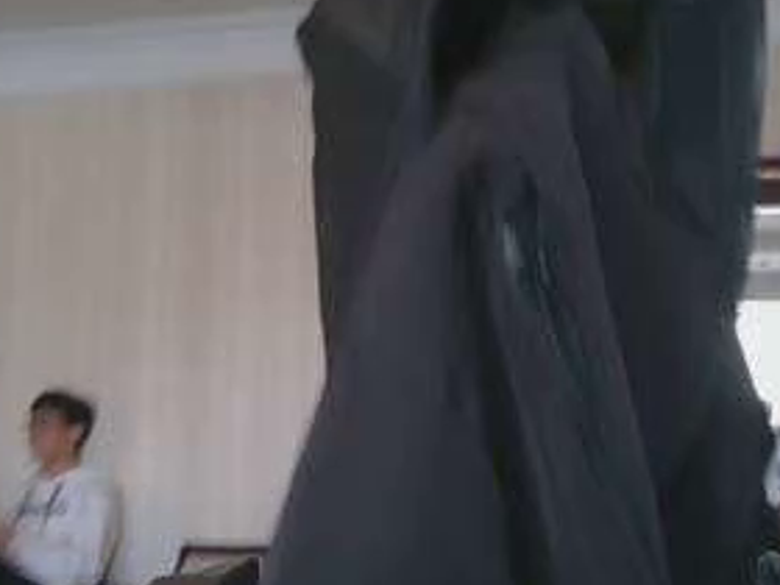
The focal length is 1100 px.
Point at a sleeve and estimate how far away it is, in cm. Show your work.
Position in the image: (68, 550)
Edges: (34, 577), (114, 509)
Apparent size = √((114 − 34)² + (577 − 509)²) = 105 px
True size ≈ 34.3 cm
Distance = focal length × true size ÷ apparent size = 1100 × 34.3 ÷ 105 = 359.3 cm
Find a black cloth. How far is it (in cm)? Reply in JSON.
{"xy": [525, 491], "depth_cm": 27.5}
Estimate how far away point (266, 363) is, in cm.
383.1
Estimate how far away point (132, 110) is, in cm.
403.0
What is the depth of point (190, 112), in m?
3.98
